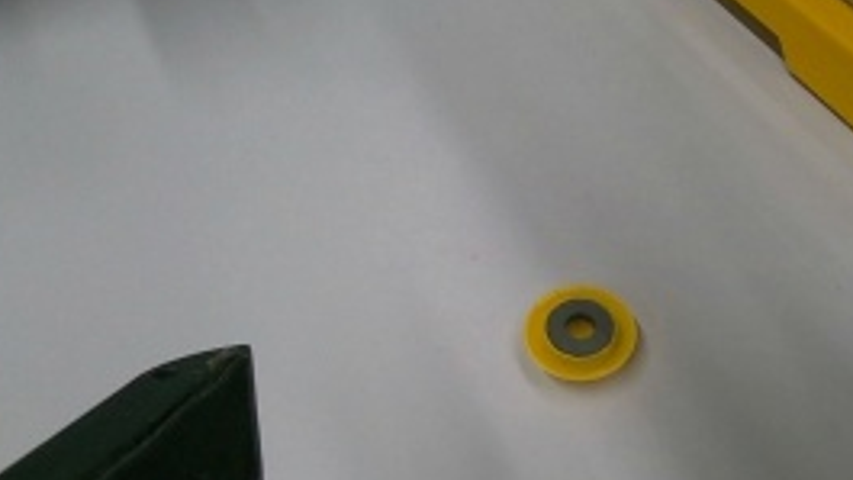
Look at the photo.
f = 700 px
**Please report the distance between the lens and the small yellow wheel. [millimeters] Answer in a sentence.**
Seen from the camera, the small yellow wheel lies at a depth of 189 mm.

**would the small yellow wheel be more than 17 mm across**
yes

